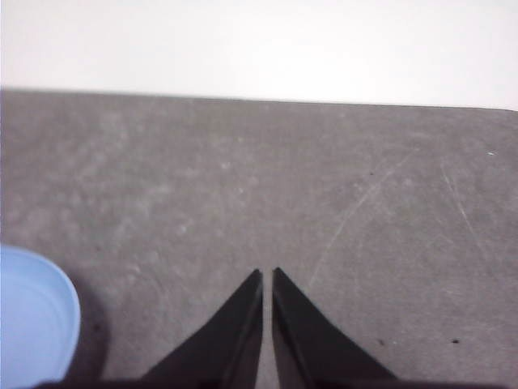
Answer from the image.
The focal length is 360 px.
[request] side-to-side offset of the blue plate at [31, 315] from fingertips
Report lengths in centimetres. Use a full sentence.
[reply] For the fingers to line up with the blue plate at [31, 315], the hand should shift 16.0 cm left.
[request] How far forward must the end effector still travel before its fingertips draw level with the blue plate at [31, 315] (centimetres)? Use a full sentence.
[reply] The gripper's remaining advance to be level with the blue plate at [31, 315] is 9.9 cm.
